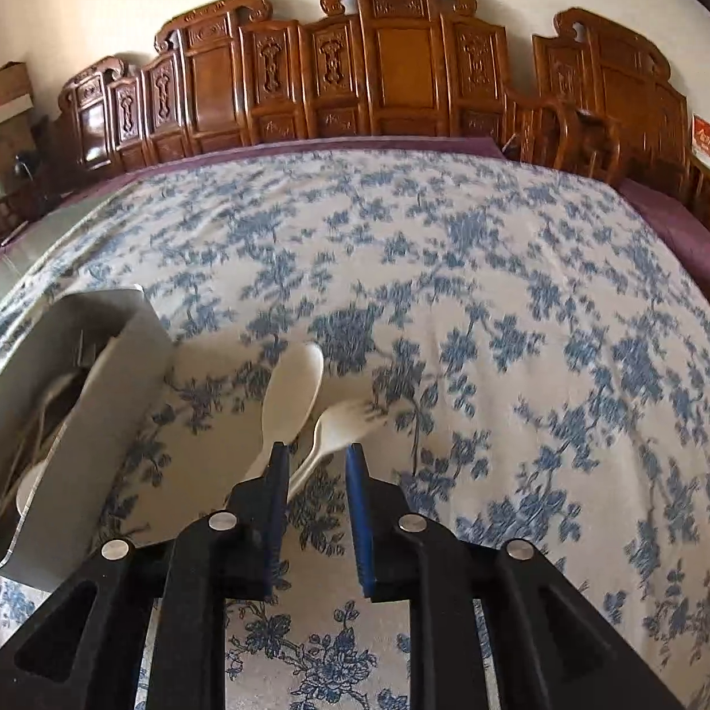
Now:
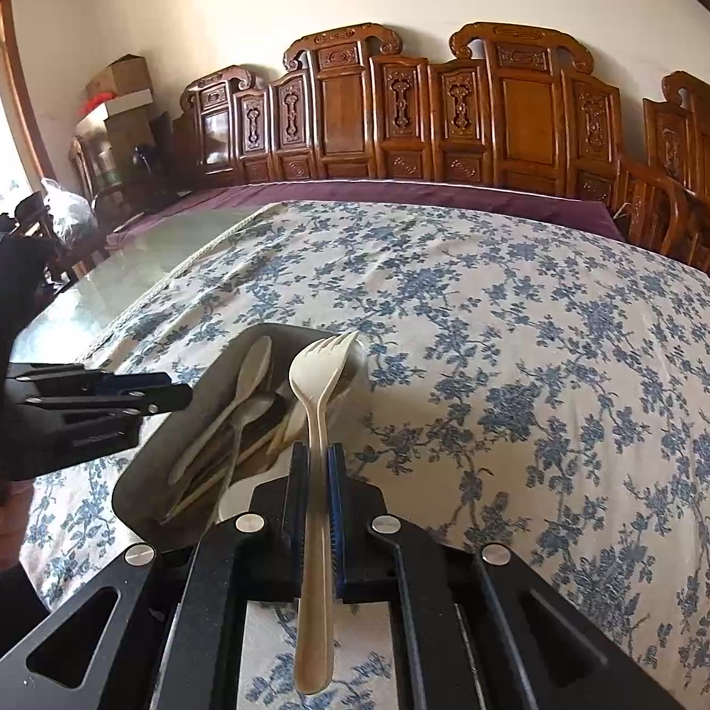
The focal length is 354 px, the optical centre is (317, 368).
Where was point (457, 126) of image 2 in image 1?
[329, 82]
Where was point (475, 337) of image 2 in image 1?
[303, 267]
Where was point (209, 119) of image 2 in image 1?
[85, 115]
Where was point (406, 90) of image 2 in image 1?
[276, 54]
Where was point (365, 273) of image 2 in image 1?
[196, 228]
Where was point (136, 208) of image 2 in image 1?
[21, 217]
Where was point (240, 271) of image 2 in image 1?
[83, 254]
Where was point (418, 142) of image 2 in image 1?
[289, 104]
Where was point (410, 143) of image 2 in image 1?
[282, 105]
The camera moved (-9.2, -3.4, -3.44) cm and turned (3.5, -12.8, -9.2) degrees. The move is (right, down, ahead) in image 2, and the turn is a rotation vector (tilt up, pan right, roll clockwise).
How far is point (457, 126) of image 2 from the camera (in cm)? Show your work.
In image 1: (329, 82)
Lens distortion: too large to triangulate
Estimated depth ≈ 94.5 cm
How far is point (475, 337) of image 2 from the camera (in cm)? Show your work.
In image 1: (303, 267)
Lens distortion: too large to triangulate
Estimated depth ≈ 33.1 cm
